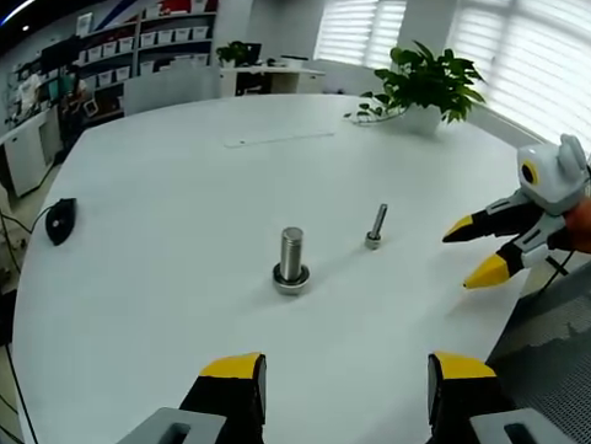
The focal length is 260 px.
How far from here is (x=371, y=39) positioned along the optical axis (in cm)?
286.0

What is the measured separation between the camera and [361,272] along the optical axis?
283 millimetres

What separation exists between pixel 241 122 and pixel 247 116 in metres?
0.072

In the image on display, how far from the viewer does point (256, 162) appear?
1.618ft

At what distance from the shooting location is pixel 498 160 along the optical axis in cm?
83.8

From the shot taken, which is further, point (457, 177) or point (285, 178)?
point (457, 177)

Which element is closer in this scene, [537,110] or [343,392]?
[343,392]

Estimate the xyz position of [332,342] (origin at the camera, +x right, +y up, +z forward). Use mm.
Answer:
(30, -106, 211)

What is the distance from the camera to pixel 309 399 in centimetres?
16.8

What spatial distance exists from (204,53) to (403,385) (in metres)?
4.926

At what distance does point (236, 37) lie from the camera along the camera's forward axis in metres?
3.797

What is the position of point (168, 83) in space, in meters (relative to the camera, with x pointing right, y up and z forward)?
(-0.551, 0.581, 0.889)

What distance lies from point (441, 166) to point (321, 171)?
369 mm

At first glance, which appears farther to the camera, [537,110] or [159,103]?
[537,110]

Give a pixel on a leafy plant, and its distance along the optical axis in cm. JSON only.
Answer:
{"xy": [423, 80], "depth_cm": 75.3}

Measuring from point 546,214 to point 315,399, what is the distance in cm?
29.6

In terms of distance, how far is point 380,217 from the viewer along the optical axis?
0.297 m

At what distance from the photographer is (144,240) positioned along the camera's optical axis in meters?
0.298
